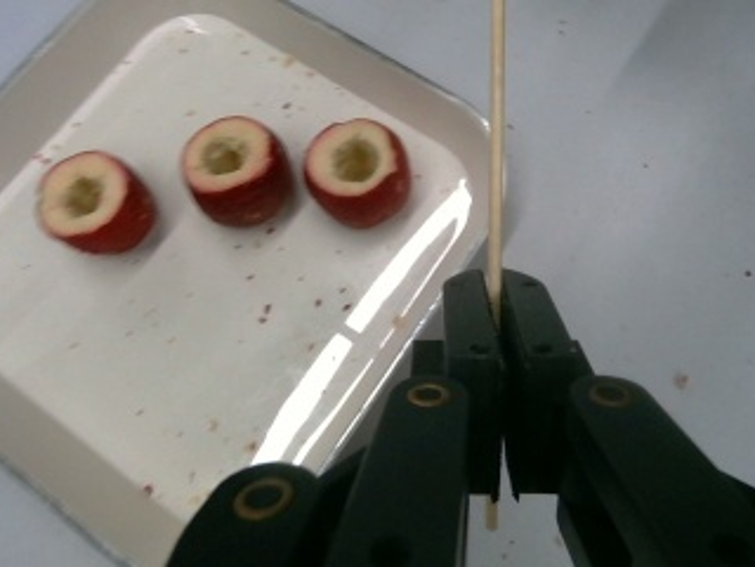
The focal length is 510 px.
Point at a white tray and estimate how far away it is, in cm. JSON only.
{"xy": [5, 390], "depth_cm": 14.8}
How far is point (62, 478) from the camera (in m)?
0.133
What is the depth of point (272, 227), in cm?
15.9
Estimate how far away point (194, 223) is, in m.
0.160
